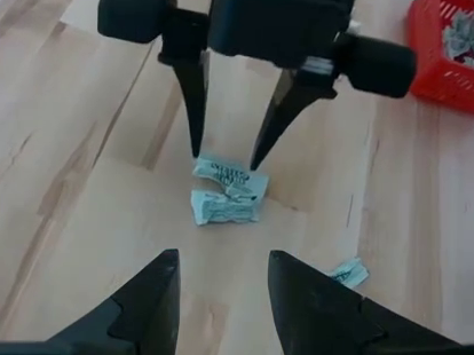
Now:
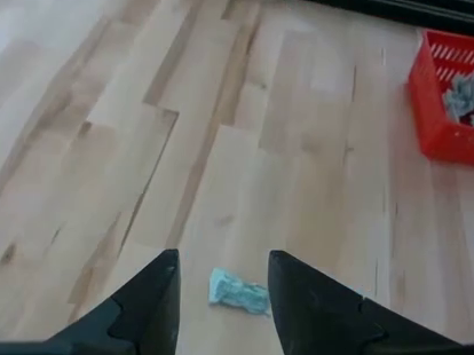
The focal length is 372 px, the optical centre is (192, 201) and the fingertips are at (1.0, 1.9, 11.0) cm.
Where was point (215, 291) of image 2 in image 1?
[201, 214]
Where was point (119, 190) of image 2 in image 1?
[95, 101]
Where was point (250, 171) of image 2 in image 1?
[236, 92]
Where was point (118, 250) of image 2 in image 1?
[92, 163]
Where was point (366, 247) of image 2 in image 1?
[344, 180]
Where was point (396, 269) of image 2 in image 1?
[369, 204]
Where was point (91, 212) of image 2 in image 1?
[63, 121]
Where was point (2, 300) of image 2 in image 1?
out of view
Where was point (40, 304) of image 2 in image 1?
[7, 213]
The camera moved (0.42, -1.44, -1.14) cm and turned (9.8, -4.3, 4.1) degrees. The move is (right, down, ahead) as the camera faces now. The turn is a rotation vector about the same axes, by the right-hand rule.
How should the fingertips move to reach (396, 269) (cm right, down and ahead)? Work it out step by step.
In image 1: (369, 204)
Lens distortion: small, but the point shifts too little to triangulate reliably
Depth by eye ≈ 31.4 cm
Right of the camera ≈ 17.4 cm
Down from the camera ≈ 5.8 cm
From the fingertips = (right, down, depth) − fingertips = (17.4, 5.8, 31.4) − (1.0, 1.9, 11.0) = (16.4, 3.9, 20.4) cm
Between the fingers? no
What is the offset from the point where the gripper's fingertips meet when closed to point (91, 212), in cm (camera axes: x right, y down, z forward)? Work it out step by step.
In image 1: (63, 121)
Lens distortion: small
With the camera's turn undone = (63, 121) rotated by (-9.8, 4.3, -4.1) degrees = (93, 195)
Shift in y = 195 − 212 = -17 px
Pixels from centre = 195 − 201 = -6 px
Depth = (focal length × move down − pixels from centre × move ahead) / shift = (372 × (-1.44) − (-6) × (-1.14)) / (-17) = (-535.68 − 6.84) / (-17) = -542.52 / (-17) = 31.9 cm
Right of the camera = (x − centre x) × depth / focal length = (91 − 192) × 31.9 / 372 = -8.7 cm
Down from the camera = (y − centre y) × depth / focal length = (212 − 201) × 31.9 / 372 = 0.9 cm
From the fingertips = (right, down, depth) − fingertips = (-8.7, 0.9, 31.9) − (1.0, 1.9, 11.0) = (-9.7, -1.0, 20.9) cm
Between the fingers? no
